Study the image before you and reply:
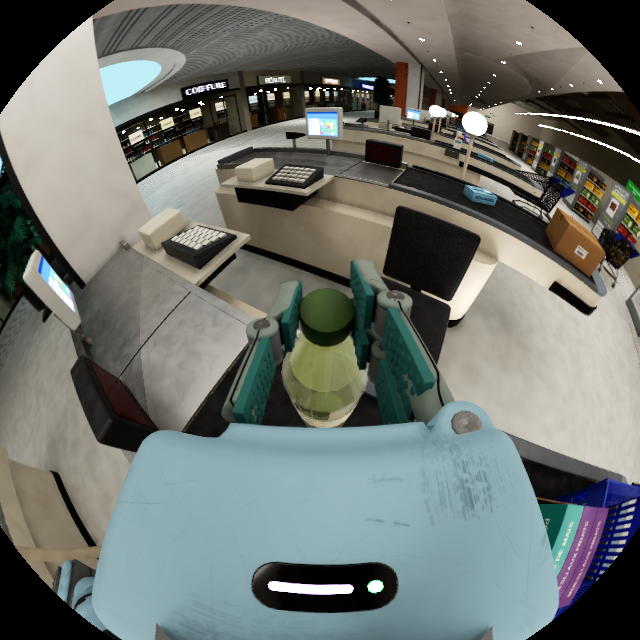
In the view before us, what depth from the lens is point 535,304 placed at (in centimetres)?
166.6

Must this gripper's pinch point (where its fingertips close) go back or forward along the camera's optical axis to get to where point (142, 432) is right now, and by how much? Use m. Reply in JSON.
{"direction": "forward", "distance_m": 0.239}

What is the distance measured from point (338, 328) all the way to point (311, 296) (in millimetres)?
26

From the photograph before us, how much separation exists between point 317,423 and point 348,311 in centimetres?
16.6

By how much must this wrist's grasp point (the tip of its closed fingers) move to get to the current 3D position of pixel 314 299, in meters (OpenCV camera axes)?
(-0.007, -0.004, 0.000)

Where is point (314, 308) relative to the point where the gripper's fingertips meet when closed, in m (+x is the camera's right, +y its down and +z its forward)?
(-0.007, 0.001, -0.004)

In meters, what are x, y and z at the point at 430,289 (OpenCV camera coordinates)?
(0.601, -0.166, 1.141)

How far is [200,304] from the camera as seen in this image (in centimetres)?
68.5

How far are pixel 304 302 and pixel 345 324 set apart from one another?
0.027 meters

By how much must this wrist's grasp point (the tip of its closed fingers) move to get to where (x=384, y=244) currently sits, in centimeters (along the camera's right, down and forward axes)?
(40.3, -46.8, 122.4)

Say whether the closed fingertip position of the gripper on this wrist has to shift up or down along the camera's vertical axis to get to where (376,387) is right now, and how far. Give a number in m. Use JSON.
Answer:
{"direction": "down", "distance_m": 0.038}

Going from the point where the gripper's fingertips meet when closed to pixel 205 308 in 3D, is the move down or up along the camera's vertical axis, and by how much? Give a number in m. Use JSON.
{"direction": "up", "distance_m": 0.029}

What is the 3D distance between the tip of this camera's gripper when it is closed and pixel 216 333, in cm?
57.6

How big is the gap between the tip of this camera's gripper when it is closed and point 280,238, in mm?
1851

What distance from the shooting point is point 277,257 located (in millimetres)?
2029

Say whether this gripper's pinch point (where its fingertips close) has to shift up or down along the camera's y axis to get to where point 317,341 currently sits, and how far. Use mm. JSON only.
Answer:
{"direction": "down", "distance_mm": 20}

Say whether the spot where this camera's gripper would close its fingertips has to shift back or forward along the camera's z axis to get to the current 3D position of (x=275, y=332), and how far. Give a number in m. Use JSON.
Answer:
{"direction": "back", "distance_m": 0.035}

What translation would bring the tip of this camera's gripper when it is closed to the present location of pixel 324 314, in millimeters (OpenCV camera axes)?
(-1, 5, -6)

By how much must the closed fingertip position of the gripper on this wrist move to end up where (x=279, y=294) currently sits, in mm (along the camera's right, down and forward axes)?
(-26, -7, -5)

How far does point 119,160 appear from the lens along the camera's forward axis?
0.719 metres
